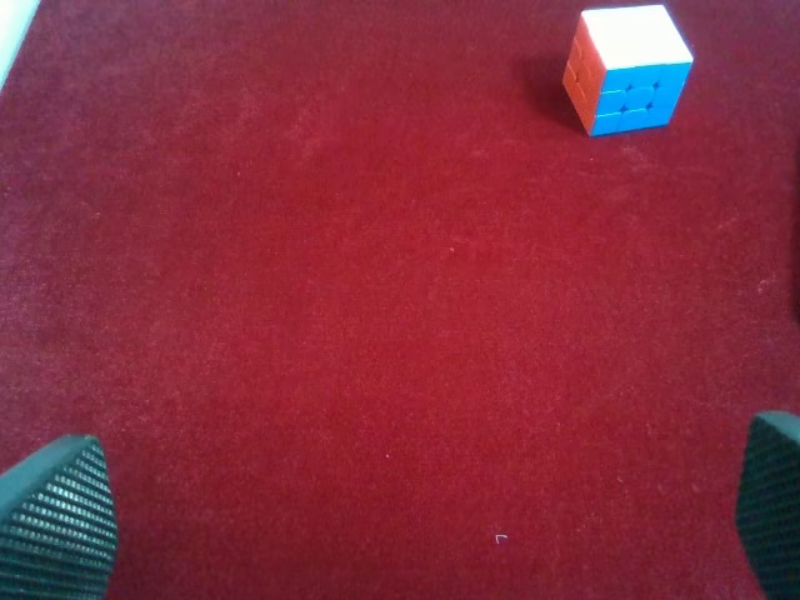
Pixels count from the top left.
Horizontally, the puzzle cube near x=629, y=63 is offset from the gripper to the right.
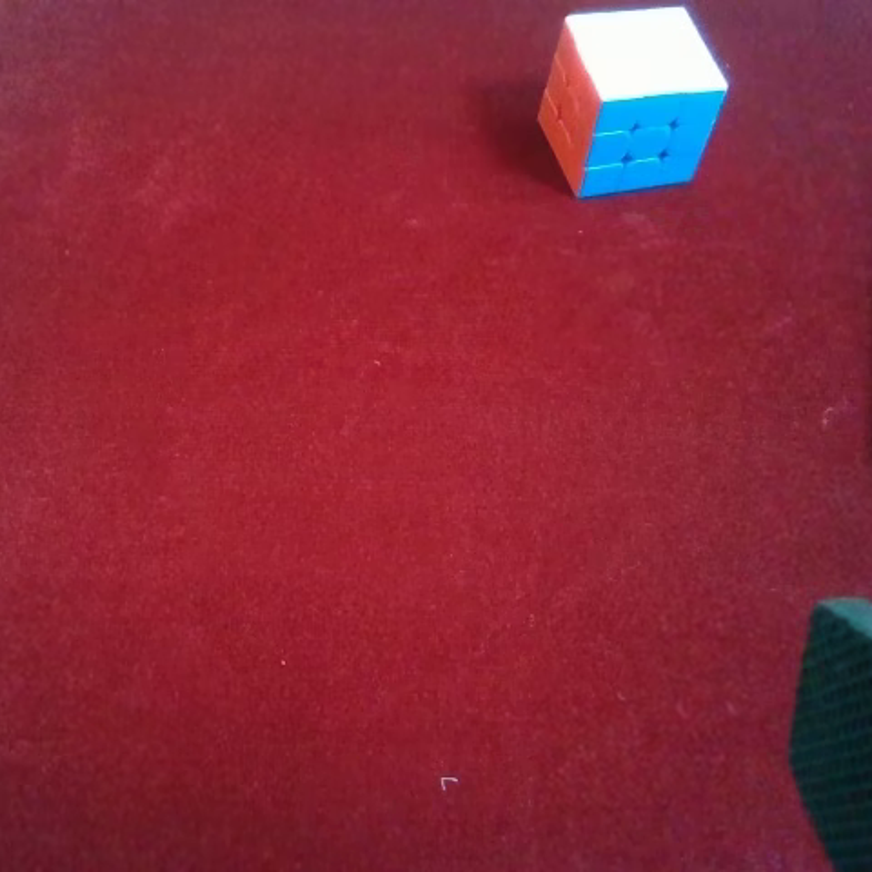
Horizontally, the puzzle cube near x=634, y=95 is offset from the gripper to the right.
